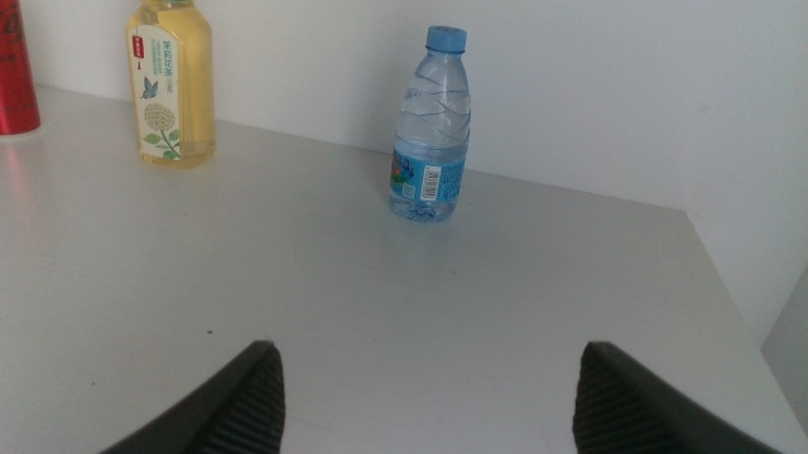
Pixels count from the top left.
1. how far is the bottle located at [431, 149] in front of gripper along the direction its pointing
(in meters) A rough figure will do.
0.38 m
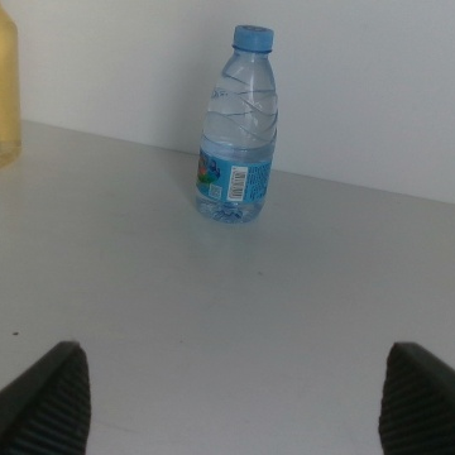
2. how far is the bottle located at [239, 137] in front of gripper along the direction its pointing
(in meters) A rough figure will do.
0.38 m
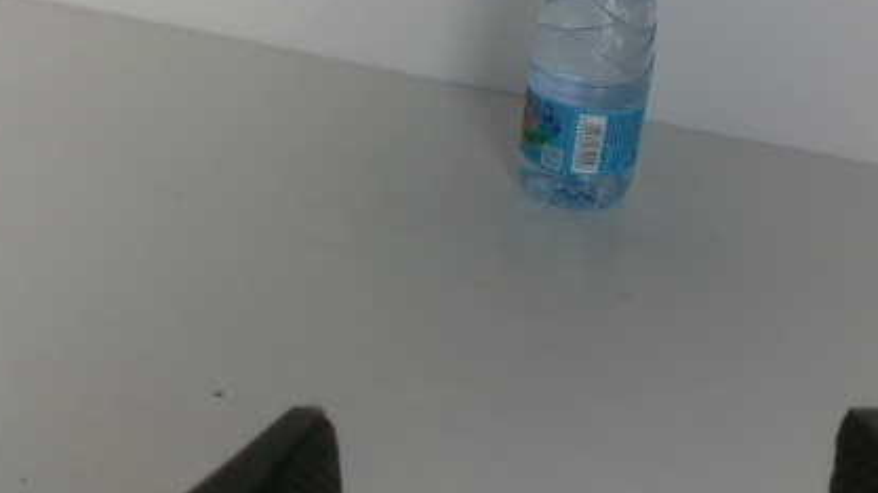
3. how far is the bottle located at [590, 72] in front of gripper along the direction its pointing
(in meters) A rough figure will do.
0.38 m
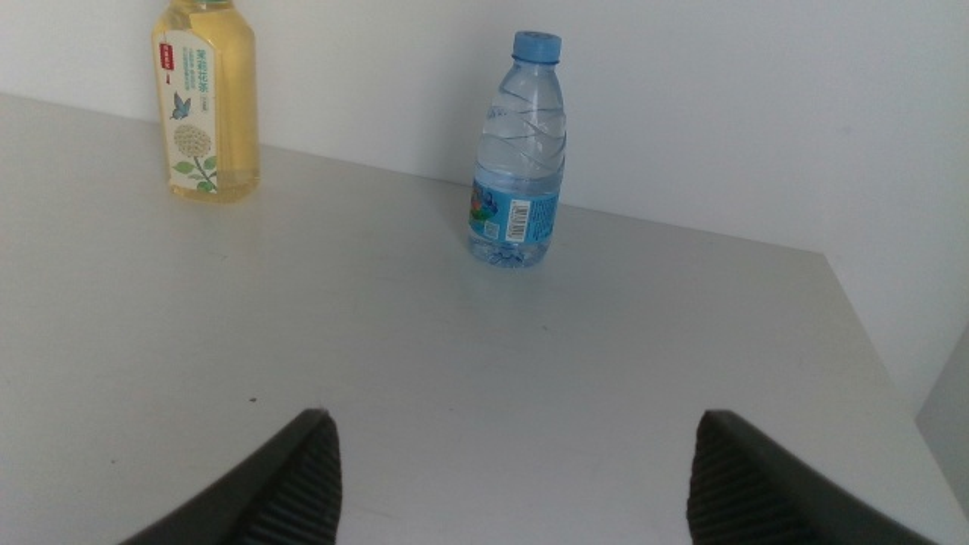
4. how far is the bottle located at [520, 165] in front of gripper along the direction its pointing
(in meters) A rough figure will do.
0.38 m
